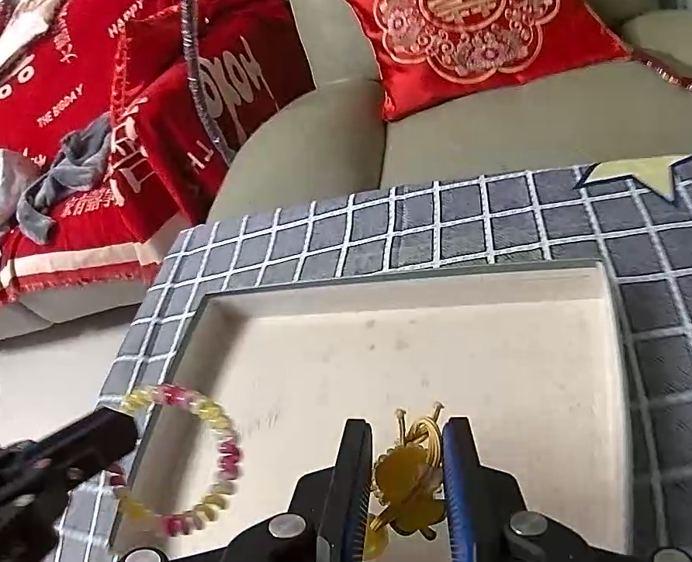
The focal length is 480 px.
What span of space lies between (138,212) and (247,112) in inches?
13.70

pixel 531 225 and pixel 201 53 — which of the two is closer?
pixel 531 225

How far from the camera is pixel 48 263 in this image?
1.120 meters

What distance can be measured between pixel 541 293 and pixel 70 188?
123.0cm

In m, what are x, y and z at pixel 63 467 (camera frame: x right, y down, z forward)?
(-0.111, 0.068, 0.150)

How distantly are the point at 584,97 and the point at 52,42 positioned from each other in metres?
1.679

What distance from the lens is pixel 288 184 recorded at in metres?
0.617

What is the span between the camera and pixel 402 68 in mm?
715

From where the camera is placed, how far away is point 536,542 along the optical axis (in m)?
0.065

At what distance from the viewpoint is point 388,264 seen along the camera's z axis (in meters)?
0.356

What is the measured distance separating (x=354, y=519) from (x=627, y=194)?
330 mm

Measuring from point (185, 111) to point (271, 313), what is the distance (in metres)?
0.625

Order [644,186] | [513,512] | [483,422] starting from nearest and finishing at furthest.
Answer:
[513,512]
[483,422]
[644,186]

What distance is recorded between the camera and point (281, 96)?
117.6cm

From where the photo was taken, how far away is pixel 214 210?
0.636 m

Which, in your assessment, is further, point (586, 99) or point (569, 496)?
point (586, 99)

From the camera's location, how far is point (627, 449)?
0.174 m

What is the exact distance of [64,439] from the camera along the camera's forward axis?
0.165 metres

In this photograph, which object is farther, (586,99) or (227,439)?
(586,99)

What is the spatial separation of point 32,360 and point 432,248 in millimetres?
1929

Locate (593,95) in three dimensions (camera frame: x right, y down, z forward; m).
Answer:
(0.325, -0.259, 0.550)

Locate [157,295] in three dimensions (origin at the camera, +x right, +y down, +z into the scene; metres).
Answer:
(-0.191, 0.012, 0.457)

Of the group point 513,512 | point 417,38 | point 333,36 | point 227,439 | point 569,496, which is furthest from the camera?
point 333,36
